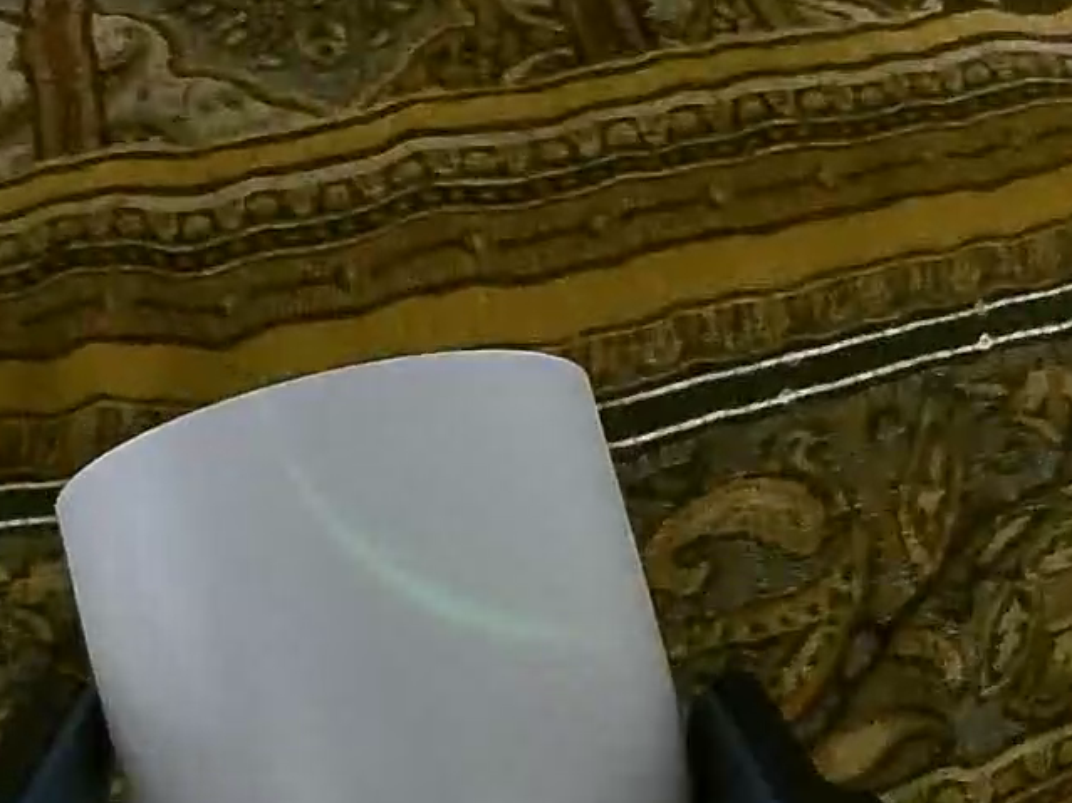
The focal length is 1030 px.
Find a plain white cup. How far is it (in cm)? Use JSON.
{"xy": [366, 606], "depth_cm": 9.3}
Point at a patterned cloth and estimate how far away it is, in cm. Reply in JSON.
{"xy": [1019, 228], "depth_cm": 16.2}
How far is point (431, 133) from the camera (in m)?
0.179
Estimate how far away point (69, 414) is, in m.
0.171
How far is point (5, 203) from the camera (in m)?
0.186
